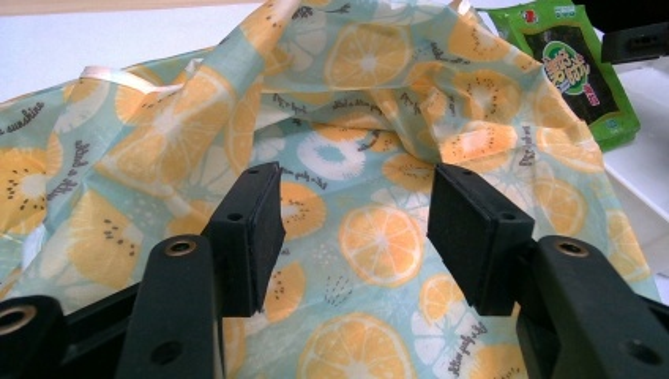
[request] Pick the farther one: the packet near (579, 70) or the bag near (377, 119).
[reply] The packet.
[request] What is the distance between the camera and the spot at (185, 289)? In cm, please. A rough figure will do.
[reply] 6 cm.
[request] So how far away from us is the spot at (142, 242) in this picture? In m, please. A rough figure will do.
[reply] 0.11 m.
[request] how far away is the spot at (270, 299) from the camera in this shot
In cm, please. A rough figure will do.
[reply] 17 cm.
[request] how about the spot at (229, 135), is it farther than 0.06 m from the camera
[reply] Yes.
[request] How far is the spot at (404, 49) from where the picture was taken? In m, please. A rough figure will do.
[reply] 0.19 m.
